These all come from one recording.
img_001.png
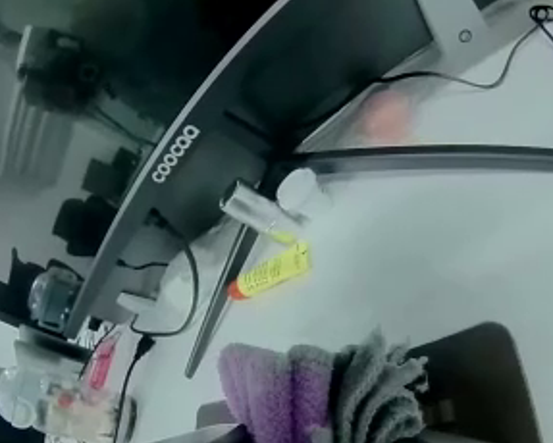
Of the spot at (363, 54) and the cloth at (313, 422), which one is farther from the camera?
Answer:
The spot at (363, 54) is deeper.
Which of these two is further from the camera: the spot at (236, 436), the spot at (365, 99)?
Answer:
The spot at (365, 99) is deeper.
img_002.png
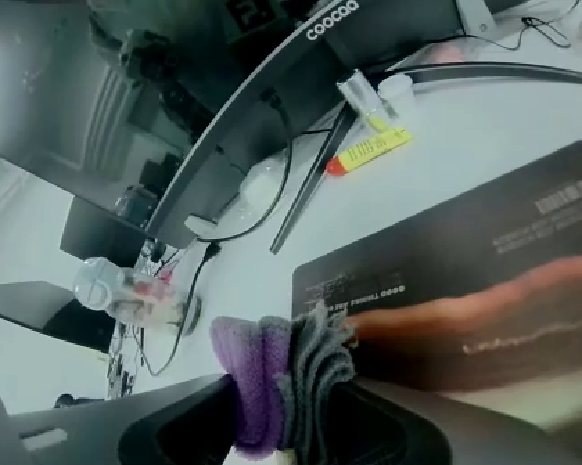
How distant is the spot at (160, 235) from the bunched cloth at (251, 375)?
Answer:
roughly 45.4 cm
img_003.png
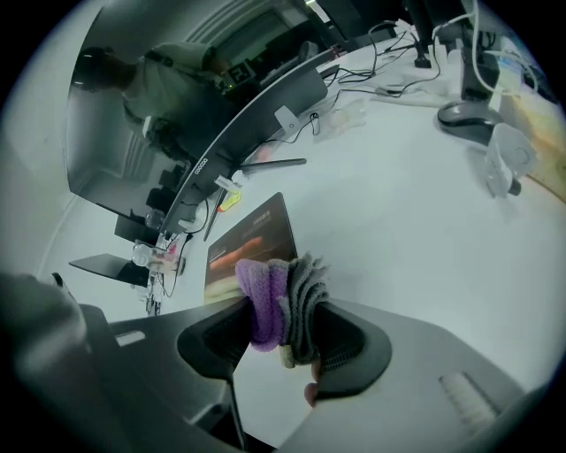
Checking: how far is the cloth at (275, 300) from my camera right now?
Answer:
The depth is 9.3 cm.
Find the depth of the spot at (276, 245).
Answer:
Approximately 17.6 cm.
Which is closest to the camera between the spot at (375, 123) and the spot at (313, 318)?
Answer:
The spot at (313, 318) is the nearer one.
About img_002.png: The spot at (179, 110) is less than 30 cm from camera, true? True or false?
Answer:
true
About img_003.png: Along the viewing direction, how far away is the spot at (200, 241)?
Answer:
37.3 cm, roughly.
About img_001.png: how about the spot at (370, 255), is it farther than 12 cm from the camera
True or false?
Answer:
true
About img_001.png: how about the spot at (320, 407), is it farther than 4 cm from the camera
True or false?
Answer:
true
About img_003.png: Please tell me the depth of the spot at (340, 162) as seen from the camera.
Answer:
The spot at (340, 162) sits about 16.2 cm away.
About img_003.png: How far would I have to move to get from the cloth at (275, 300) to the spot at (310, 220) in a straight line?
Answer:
10.0 cm or so.
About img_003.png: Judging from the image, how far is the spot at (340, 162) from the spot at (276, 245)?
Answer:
Roughly 14.2 cm.
